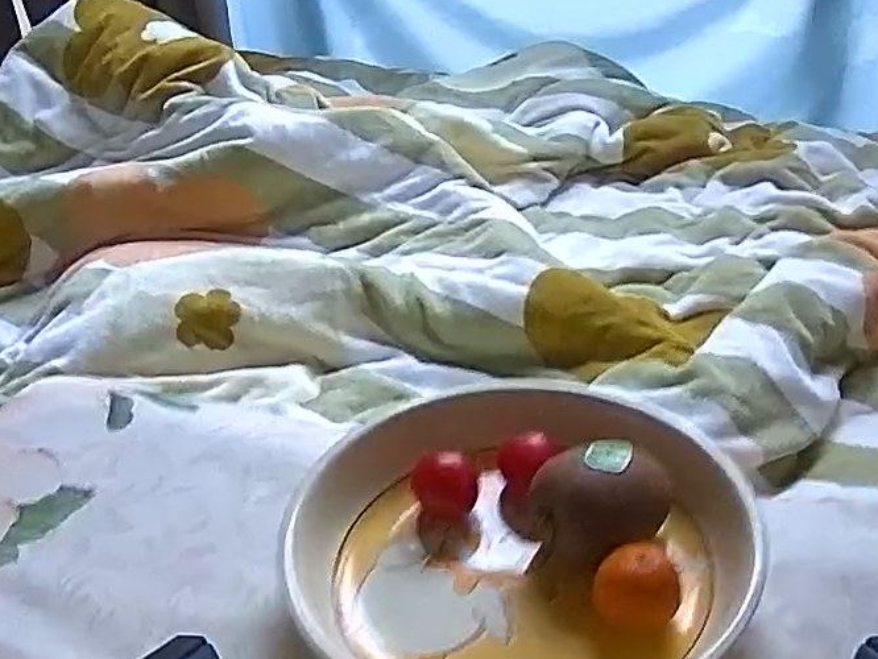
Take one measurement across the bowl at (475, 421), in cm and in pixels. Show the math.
Real size ~ 18.9 cm
Edges: (281, 559), (766, 559)
Apparent size = 766 - 281 = 485 px
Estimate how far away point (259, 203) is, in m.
0.986
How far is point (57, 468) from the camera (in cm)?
46.3
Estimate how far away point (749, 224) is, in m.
1.017
